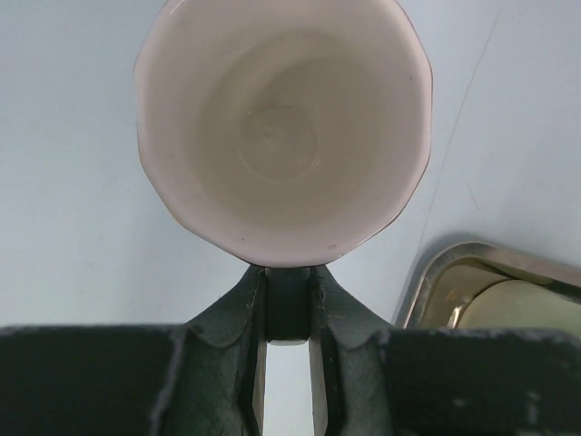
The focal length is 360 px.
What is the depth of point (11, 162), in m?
0.208
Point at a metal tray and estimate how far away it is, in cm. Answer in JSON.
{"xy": [467, 268], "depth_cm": 25.4}
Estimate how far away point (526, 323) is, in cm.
22.2
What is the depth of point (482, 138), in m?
0.242
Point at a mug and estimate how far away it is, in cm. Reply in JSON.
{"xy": [285, 111], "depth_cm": 12.3}
